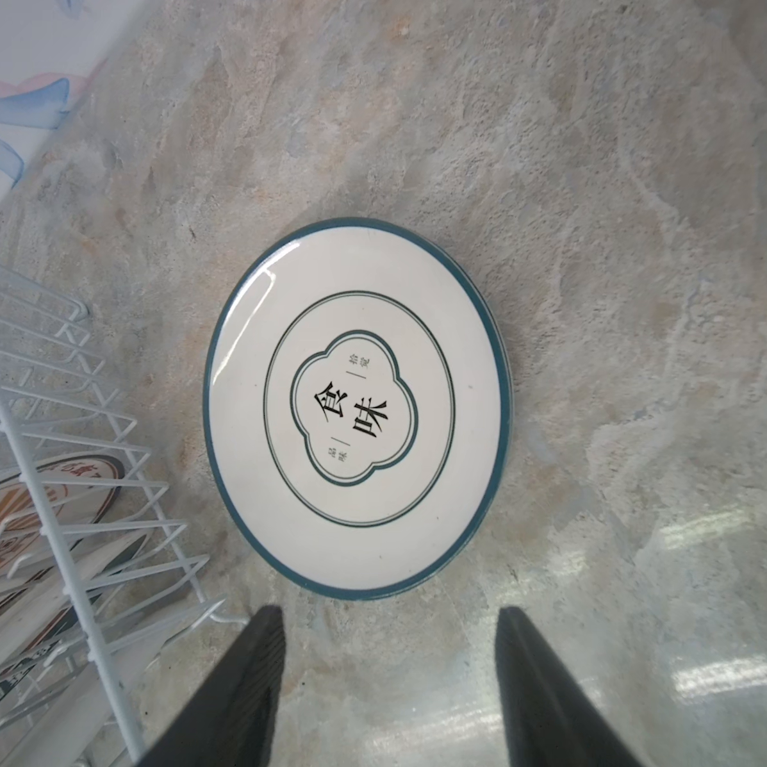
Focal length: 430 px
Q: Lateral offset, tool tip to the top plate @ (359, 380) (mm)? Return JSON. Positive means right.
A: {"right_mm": -13}
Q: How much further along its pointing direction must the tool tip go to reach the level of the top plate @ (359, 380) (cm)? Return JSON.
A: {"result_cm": 14.4}
